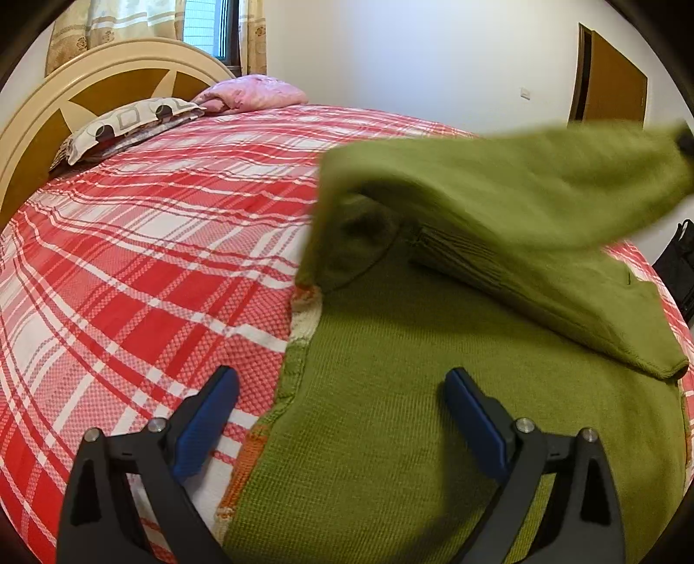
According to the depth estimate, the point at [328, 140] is 17.7 inches from the camera.
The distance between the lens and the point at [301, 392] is 3.7 inches.
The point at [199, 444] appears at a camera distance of 2.7 inches.
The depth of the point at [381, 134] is 21.2 inches.
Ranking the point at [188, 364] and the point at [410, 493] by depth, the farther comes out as the point at [188, 364].
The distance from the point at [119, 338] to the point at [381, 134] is 24.8 inches.
